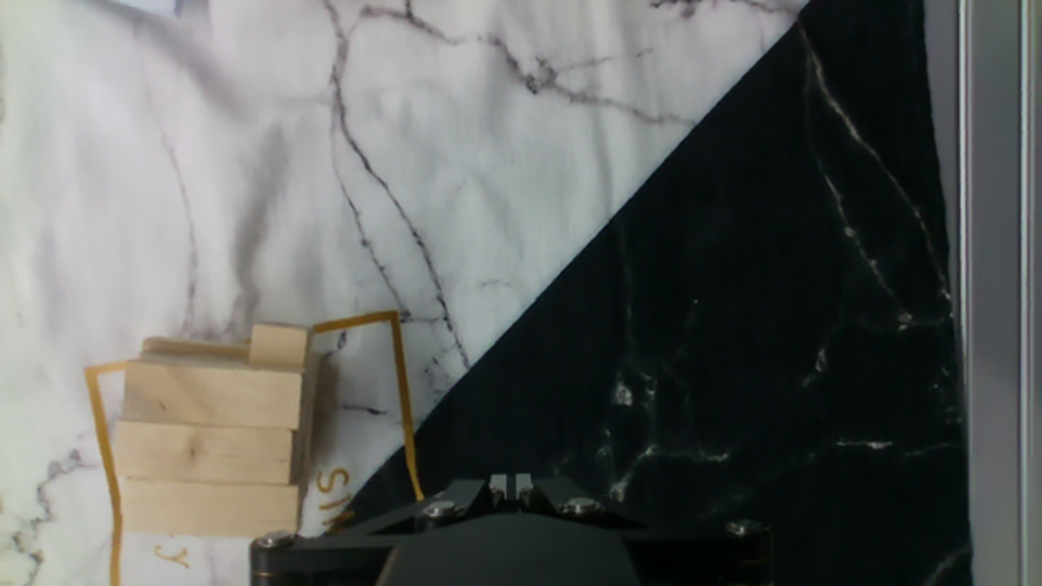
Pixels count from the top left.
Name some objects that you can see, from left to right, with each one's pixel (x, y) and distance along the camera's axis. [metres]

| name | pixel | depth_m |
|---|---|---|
| wooden block | [157, 507] | 0.329 |
| wooden block | [157, 451] | 0.323 |
| wooden block | [158, 388] | 0.322 |
| wooden block | [240, 352] | 0.352 |
| wooden block | [272, 345] | 0.340 |

